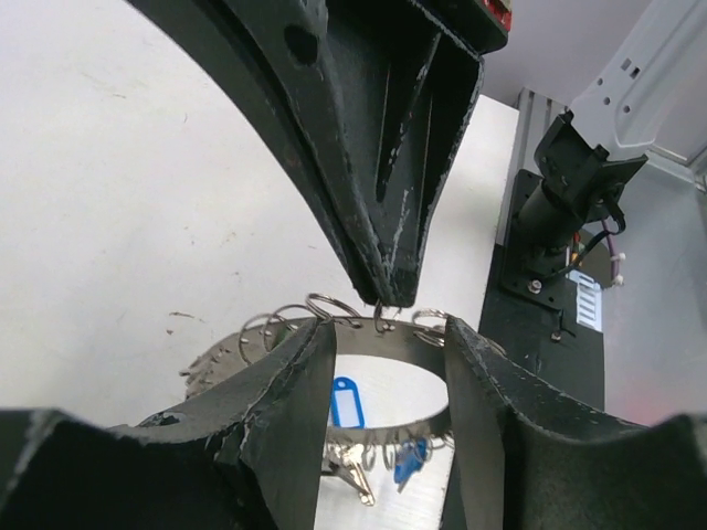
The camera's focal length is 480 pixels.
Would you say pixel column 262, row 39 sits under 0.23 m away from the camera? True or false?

True

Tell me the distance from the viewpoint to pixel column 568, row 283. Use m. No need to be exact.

0.49

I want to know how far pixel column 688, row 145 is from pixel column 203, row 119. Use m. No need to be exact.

0.67

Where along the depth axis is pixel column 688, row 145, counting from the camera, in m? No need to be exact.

0.66

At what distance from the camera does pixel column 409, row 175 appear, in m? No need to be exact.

0.15

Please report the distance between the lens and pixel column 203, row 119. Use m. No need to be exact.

0.52

